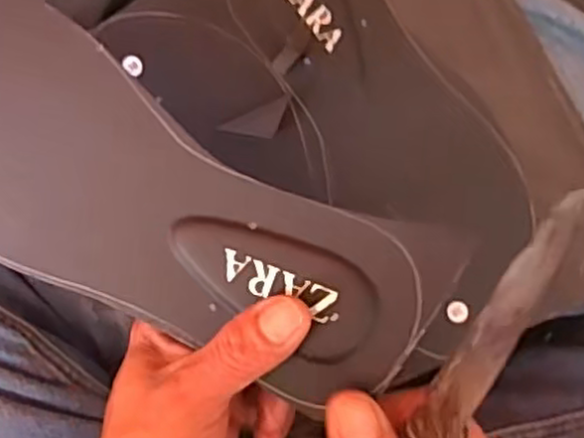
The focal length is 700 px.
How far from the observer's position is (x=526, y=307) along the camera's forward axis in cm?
19.4

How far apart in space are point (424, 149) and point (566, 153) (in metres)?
0.07

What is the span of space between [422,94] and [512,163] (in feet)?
0.19

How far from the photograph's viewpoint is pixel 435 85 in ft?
1.26

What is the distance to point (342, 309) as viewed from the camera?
0.859 ft

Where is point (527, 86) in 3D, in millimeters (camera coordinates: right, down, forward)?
(120, -69, 388)

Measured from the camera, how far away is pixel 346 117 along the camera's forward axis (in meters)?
0.39

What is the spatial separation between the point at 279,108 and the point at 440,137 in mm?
86

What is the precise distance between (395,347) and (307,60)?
18.2 centimetres

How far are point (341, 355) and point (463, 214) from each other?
0.522 ft

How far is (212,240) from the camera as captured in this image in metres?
0.27

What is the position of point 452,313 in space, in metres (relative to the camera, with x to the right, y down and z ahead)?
(0.084, 0.051, 0.398)

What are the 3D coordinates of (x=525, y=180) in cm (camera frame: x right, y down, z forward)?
(11.9, -2.0, 38.9)

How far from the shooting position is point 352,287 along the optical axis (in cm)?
26.2

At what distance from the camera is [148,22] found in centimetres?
38.0

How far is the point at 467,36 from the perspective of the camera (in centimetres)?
38.2

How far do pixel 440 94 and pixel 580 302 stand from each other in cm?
13.0

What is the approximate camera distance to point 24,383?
349mm
